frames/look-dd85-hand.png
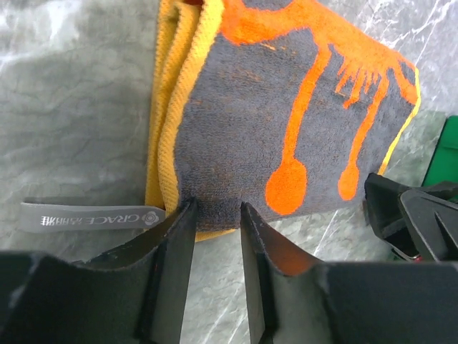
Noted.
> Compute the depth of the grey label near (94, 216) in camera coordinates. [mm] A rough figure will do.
123 mm
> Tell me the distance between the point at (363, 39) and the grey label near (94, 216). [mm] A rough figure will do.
197 mm
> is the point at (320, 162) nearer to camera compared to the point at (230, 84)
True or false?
false
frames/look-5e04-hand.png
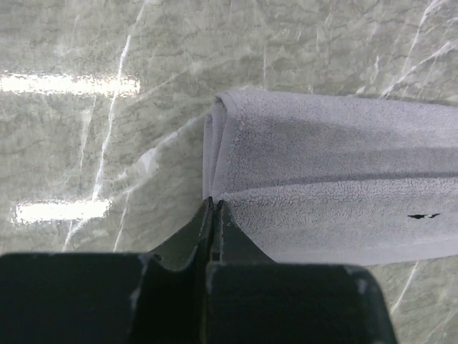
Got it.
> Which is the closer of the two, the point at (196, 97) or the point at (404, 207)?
the point at (196, 97)
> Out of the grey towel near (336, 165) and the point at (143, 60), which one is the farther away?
the grey towel near (336, 165)
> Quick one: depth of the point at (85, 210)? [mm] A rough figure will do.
175 mm
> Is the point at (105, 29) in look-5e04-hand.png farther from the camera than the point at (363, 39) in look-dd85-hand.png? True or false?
false
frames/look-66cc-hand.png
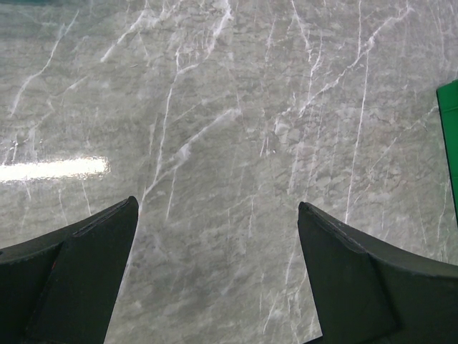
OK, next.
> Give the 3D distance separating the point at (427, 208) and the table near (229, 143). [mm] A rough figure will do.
386 mm
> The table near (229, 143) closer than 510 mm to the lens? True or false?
true
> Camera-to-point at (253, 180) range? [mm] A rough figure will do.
356 mm
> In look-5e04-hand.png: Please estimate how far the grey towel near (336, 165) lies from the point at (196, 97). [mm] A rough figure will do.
109 mm
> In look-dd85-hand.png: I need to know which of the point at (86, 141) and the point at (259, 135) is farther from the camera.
the point at (259, 135)
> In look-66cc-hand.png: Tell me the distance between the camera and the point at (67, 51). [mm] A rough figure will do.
287 mm
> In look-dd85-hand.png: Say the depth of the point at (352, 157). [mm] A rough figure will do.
226 mm
